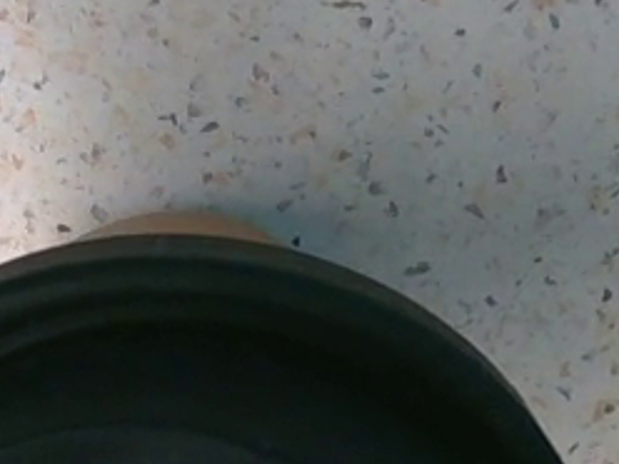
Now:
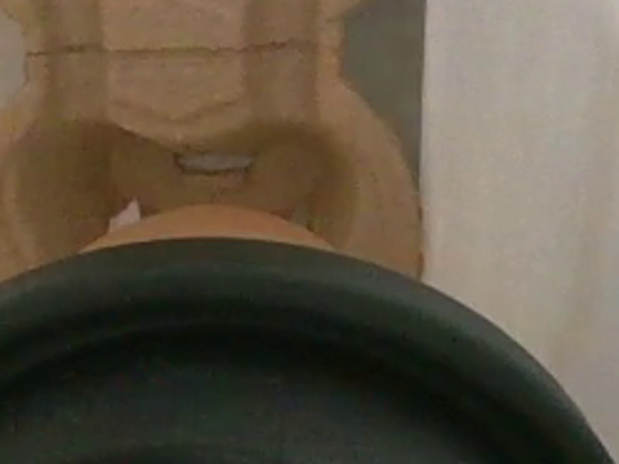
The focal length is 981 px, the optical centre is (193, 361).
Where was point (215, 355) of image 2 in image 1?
moved
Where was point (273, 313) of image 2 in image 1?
moved
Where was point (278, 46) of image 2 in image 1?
out of view
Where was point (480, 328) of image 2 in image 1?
moved
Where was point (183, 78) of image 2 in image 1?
out of view
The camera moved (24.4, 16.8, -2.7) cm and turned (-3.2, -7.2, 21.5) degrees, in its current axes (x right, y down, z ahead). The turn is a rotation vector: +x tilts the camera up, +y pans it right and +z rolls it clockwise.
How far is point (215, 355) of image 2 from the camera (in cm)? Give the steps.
Match in image 1: it moved, so can't triangulate
Depth by eye: about 7.7 cm
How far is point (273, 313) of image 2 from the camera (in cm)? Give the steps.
Match in image 1: it moved, so can't triangulate
Depth by eye: about 7.8 cm
